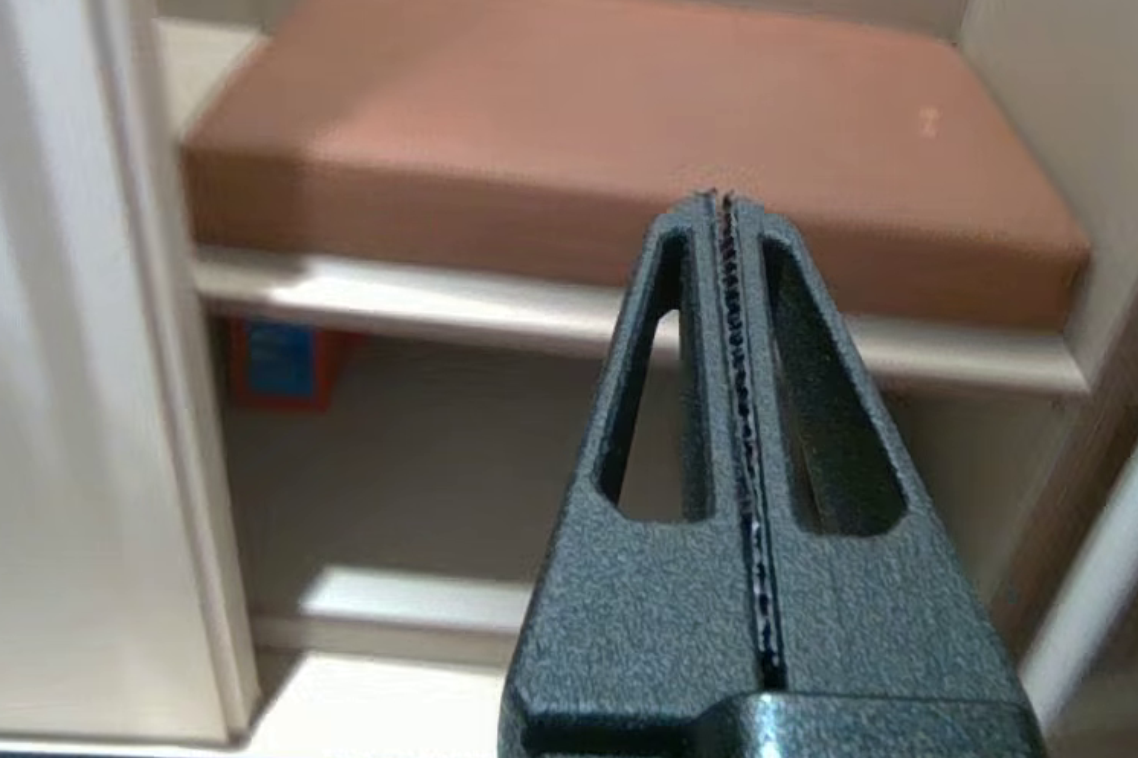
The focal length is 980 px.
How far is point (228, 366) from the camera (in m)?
1.069
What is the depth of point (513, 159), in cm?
72.9
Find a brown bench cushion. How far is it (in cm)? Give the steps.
Position in the image: (472, 119)
Endpoints: (219, 96), (1050, 183)
Size in pixels = √((1050 - 219)² + (183 - 96)²) = 836 px
Physical size ≈ 67.3 cm
Distance = focal length × physical size / size in pixels = 980 × 67.3 / 836 = 78.9 cm
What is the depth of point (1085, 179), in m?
0.769
